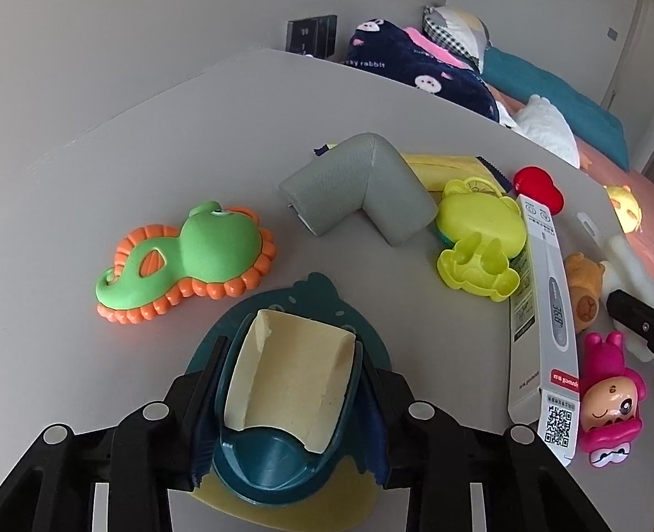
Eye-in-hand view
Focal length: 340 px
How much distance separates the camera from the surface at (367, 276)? About 16.6 cm from the camera.
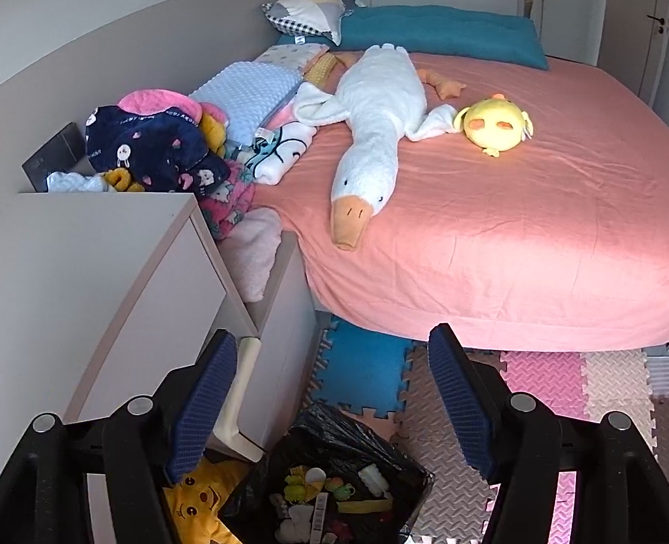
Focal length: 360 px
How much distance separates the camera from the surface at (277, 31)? About 157.4 cm from the camera.
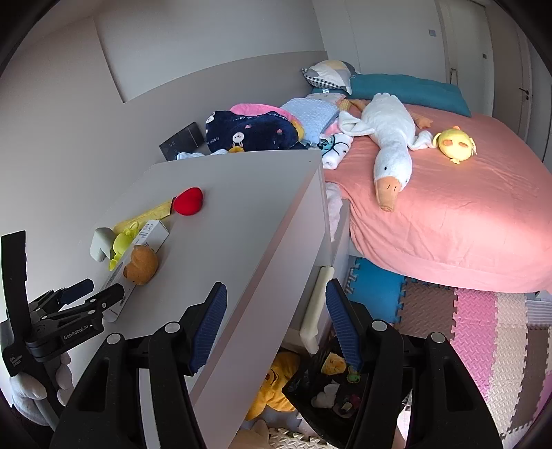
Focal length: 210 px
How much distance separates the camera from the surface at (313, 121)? About 76.4 cm from the camera.
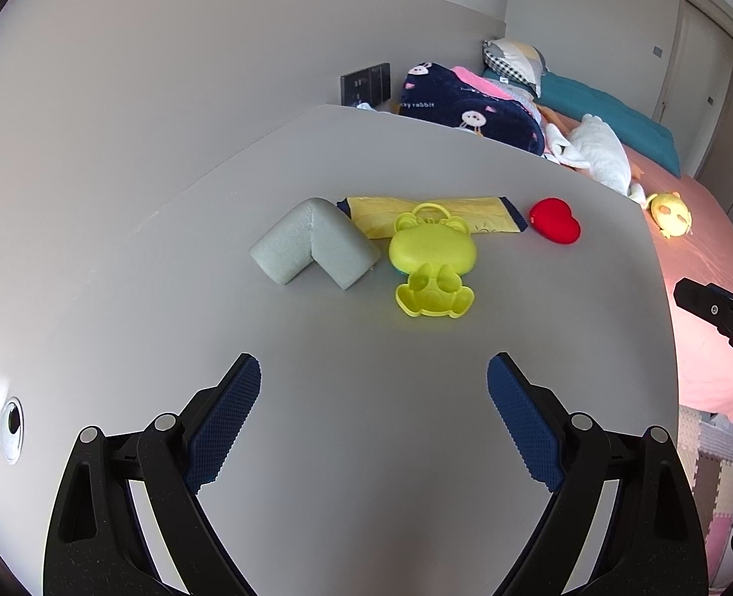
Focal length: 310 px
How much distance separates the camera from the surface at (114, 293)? About 19.2 cm from the camera.
